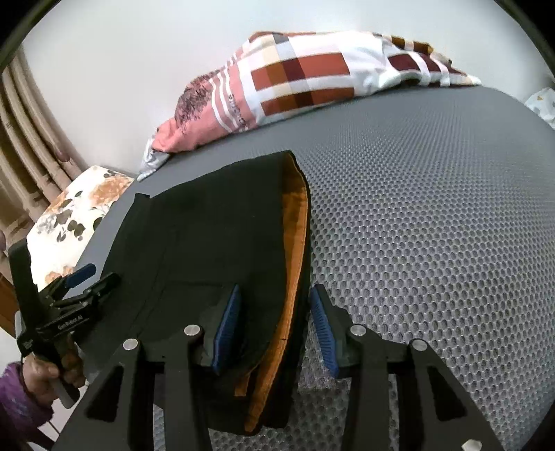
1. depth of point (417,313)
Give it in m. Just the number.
0.094
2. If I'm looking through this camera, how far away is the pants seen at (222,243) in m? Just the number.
0.154
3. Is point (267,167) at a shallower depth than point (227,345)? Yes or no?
no
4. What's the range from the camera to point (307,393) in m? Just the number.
0.092
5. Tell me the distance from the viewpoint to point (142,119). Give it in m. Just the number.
0.554
